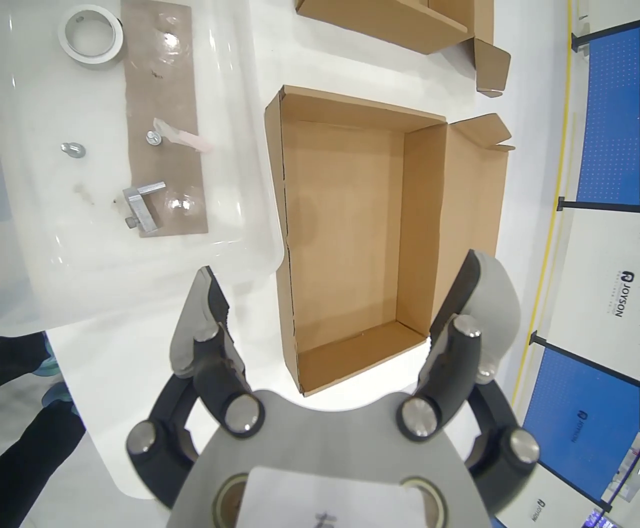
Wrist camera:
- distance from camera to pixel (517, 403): 281.2 cm
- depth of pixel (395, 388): 47.8 cm
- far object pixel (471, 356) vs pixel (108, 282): Pixel (108, 282)
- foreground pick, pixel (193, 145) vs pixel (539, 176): Pixel (193, 145)
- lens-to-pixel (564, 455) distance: 228.8 cm
